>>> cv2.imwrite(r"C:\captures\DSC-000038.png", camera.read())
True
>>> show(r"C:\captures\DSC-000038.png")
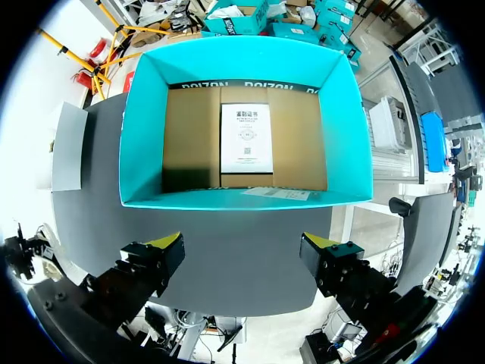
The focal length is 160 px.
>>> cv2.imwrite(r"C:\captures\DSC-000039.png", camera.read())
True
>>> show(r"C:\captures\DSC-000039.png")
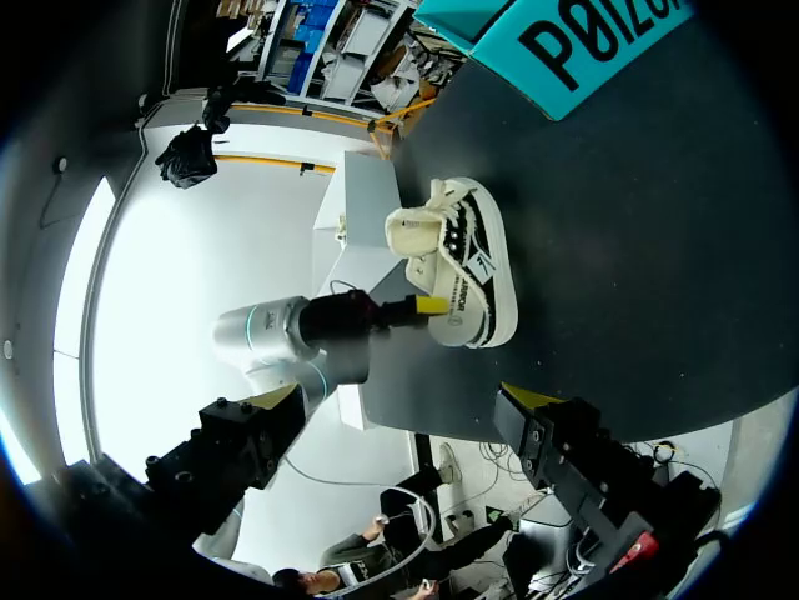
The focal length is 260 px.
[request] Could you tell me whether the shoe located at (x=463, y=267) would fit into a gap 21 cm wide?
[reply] yes
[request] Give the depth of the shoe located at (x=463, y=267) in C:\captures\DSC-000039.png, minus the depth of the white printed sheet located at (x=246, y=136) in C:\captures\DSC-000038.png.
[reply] -5.0 cm
